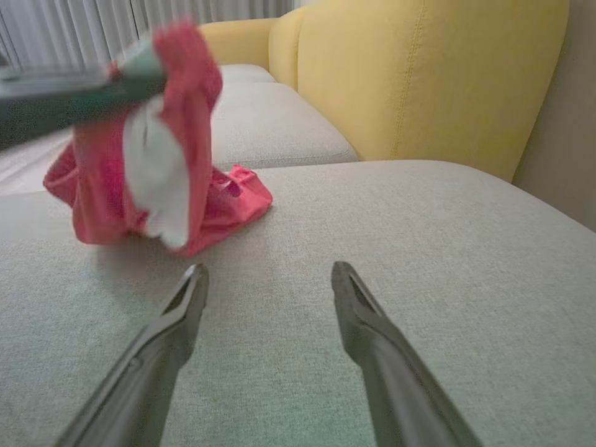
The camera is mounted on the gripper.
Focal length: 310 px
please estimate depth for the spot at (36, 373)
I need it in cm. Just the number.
16.6
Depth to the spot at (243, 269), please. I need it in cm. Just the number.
24.7
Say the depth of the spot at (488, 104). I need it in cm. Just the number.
60.3
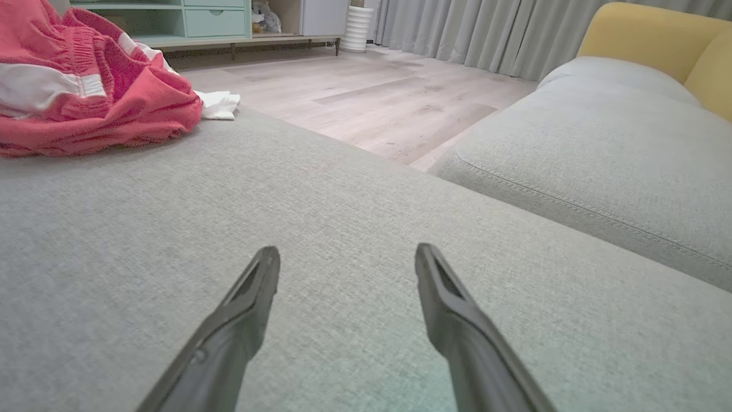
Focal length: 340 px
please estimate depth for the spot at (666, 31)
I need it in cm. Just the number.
197.4
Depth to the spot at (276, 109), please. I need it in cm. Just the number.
157.4
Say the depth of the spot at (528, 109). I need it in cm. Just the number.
68.0
